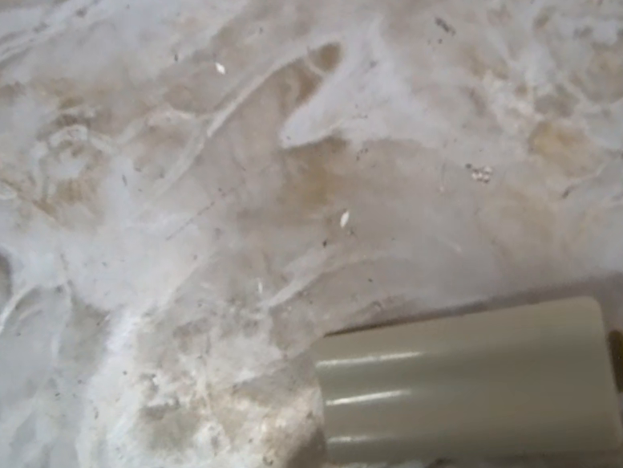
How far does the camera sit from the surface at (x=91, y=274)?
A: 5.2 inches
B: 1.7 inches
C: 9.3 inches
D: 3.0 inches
A
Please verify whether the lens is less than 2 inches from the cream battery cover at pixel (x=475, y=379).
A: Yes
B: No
B
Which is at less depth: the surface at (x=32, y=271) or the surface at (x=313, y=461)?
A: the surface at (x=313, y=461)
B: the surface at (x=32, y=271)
A
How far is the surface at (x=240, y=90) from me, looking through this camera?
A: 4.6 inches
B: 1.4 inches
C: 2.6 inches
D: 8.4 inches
A
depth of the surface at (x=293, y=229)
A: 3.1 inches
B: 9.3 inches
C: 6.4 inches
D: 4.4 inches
D
